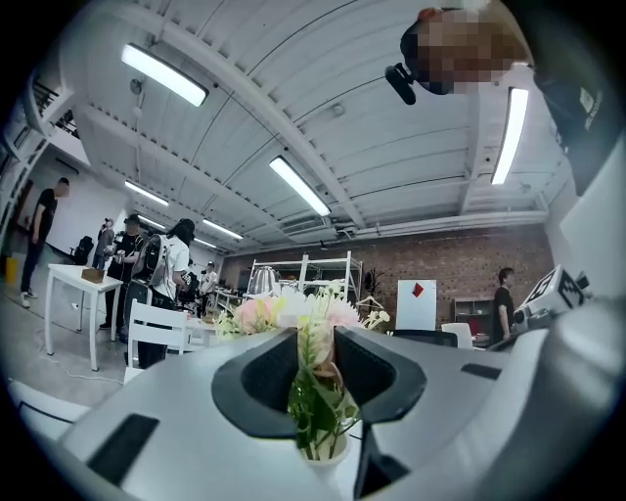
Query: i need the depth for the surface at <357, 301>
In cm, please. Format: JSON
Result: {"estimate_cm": 268.4}
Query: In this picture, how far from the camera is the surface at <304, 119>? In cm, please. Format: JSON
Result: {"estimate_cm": 129.4}
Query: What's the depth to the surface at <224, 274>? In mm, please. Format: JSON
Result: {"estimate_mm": 4788}
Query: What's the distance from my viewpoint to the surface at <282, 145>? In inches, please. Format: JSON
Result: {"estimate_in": 65.0}
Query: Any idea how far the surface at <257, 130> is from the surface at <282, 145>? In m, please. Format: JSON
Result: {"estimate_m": 0.366}
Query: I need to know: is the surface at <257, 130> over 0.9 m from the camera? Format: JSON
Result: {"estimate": true}
